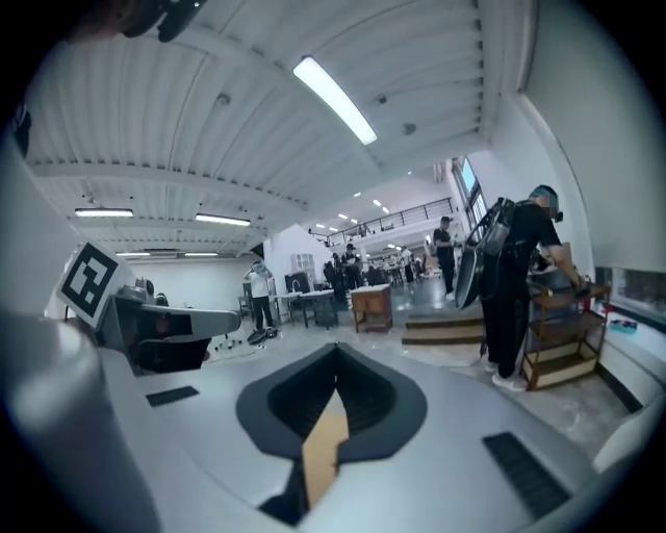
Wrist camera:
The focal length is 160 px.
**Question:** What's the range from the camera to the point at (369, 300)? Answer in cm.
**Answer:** 251.0 cm

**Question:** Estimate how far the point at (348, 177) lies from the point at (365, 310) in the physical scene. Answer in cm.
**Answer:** 248.4 cm

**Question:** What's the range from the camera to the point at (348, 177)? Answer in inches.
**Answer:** 109.8 in

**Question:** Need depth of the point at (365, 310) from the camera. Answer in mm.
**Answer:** 2563 mm

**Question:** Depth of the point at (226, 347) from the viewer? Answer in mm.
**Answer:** 2458 mm

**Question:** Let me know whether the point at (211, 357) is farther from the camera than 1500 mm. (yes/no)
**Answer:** yes

